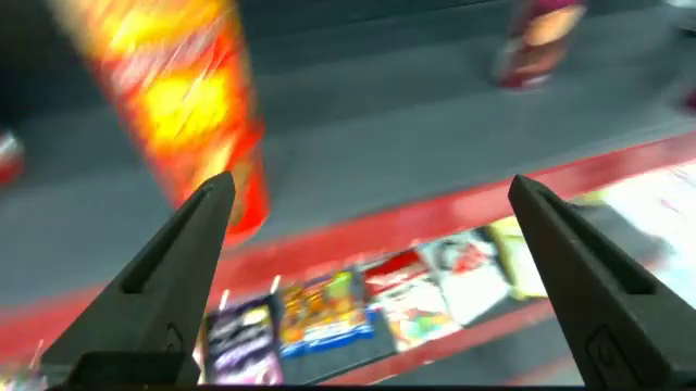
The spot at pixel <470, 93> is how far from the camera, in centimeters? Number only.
42.9
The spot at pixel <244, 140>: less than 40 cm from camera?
yep
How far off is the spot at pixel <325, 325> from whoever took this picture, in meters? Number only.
0.612
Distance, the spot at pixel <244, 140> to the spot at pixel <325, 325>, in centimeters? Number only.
45.5
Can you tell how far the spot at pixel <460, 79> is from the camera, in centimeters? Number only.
45.2
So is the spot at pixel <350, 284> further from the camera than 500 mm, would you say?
yep
